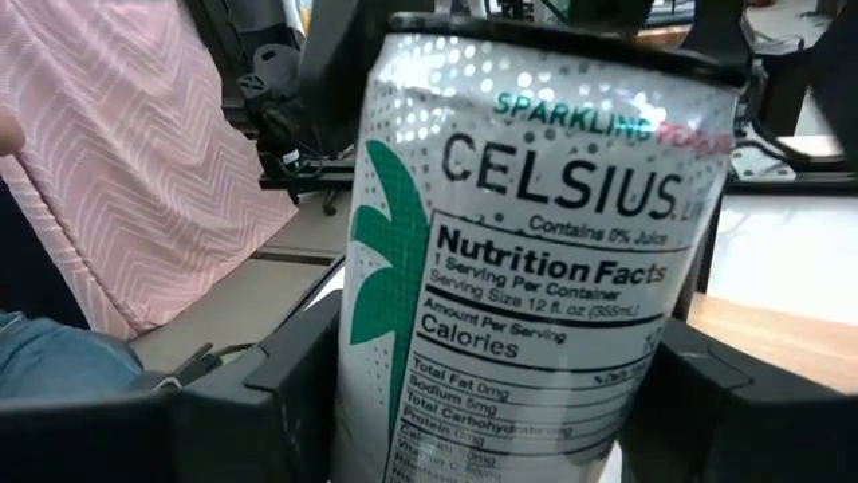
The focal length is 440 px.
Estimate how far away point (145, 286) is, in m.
1.895
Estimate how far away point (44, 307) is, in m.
1.660
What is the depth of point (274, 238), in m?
2.392
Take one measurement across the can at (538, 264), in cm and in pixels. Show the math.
Physical span ≈ 5.1 cm
Edge pixels: (347, 243), (682, 281)
Apparent span = √((682 - 347)² + (281 - 243)²) = 337 px
